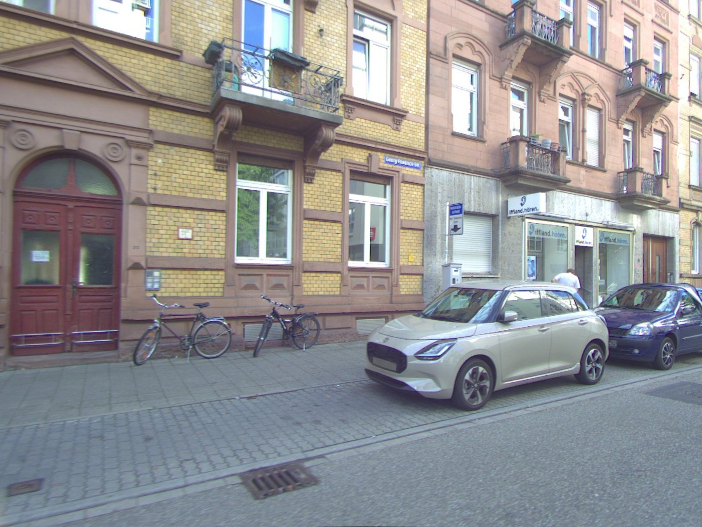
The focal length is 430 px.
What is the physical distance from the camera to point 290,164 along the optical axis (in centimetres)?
911

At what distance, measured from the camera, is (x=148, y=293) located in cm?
761

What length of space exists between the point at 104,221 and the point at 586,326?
26.2 feet

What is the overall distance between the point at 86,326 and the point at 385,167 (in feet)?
22.2

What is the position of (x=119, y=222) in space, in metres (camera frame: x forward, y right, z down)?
(7.51, -3.92, -0.67)

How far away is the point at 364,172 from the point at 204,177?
361 centimetres

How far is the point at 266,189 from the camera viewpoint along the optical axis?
354 inches

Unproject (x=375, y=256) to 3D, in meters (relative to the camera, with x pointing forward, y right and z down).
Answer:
(11.72, 0.67, -0.19)

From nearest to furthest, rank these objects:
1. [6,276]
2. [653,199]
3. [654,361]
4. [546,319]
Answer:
[546,319] < [6,276] < [654,361] < [653,199]

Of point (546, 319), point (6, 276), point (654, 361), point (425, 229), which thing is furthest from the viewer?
point (425, 229)

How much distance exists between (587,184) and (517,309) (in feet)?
33.5

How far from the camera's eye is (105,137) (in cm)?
740

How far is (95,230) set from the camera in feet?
24.9

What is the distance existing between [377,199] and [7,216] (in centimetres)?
688

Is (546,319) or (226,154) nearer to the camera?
(546,319)

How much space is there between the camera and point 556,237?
1388cm

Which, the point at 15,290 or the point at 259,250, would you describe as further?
the point at 259,250

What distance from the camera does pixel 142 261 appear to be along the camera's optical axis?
7627 millimetres

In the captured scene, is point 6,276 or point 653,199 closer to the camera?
point 6,276

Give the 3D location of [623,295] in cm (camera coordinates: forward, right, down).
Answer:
(750, 486, 54)

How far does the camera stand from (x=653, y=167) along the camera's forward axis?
56.5 feet

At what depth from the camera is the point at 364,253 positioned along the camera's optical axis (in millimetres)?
10128

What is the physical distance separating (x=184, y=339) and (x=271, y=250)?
2.54 m
